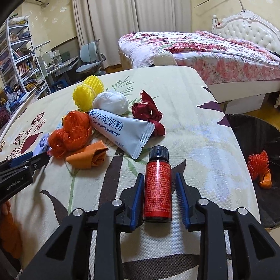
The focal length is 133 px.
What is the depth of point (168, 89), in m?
0.242
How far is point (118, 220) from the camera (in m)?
0.065
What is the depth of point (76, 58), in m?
1.677
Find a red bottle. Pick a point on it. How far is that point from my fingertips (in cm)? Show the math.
Where the fingertips would meet: pixel (160, 181), depth ≈ 12.9 cm
Red bottle: pixel (157, 189), depth ≈ 10.1 cm
Forward = object depth - fingertip depth = 10.1 - 12.9 = -2.8 cm
Right of the fingertips ≈ -0.2 cm
Down from the fingertips ≈ -0.2 cm
Straight-line distance = √(forward² + right² + down²) = √((-2.8)² + (-0.2)² + (-0.2)²) = 2.8 cm
